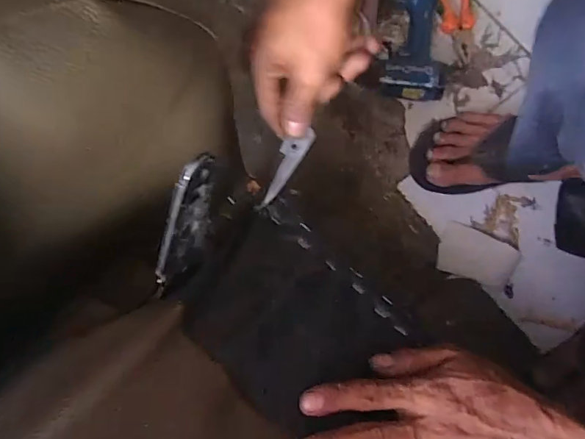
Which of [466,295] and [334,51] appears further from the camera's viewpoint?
[466,295]

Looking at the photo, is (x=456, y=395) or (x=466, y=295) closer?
(x=456, y=395)

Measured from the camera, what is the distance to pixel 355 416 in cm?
30.6

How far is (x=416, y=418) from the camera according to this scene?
0.30 m

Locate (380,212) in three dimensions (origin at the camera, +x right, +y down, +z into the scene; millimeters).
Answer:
(124, -11, 614)

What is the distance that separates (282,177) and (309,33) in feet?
0.42

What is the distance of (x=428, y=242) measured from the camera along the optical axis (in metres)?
0.60

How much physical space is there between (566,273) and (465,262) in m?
0.13

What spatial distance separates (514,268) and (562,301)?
7.1 centimetres

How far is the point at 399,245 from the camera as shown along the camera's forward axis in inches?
23.91

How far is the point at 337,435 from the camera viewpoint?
0.953 ft

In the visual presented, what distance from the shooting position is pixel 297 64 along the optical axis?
0.31m

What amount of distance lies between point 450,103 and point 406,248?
22.7cm

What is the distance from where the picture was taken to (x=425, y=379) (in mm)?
312

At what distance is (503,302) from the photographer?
1.877 feet

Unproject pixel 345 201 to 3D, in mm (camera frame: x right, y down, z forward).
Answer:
(76, -25, 617)

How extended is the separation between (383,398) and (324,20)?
0.26 metres

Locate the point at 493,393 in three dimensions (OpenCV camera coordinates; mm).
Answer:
(142, 122, 310)

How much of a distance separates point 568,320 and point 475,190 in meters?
0.20

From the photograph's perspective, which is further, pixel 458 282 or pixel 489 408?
pixel 458 282

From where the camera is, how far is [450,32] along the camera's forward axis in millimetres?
654
